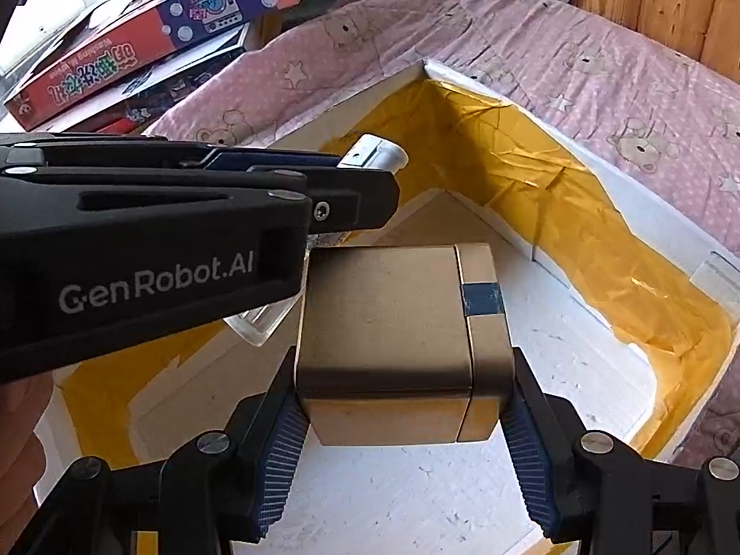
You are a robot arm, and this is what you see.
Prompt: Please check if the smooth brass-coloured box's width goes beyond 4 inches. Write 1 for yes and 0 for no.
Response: 0

